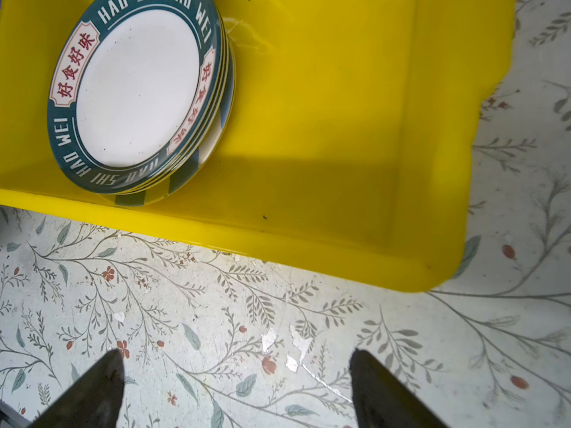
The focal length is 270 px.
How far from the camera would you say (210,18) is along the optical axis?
205 mm

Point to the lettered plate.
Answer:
[135,91]

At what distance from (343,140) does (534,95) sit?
0.115 m

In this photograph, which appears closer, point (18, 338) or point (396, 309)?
point (396, 309)

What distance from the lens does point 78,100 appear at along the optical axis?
0.806 feet

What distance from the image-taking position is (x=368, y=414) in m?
0.090

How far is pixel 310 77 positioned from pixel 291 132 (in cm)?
4.5

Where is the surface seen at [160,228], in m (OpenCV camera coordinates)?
(-0.070, 0.008, 0.139)

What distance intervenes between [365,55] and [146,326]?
0.294 m

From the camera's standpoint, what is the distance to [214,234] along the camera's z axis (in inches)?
5.18

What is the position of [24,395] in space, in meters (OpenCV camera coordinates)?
(-0.308, 0.203, 0.269)

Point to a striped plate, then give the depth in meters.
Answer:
(185, 179), 0.221 meters

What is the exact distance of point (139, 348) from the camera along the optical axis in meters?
0.242

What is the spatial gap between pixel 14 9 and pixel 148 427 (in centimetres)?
38.6

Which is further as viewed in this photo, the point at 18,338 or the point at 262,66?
the point at 18,338

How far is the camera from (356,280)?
11.7 cm

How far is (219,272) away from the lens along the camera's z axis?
0.233 metres

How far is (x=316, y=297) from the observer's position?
213 mm

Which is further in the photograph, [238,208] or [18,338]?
[18,338]
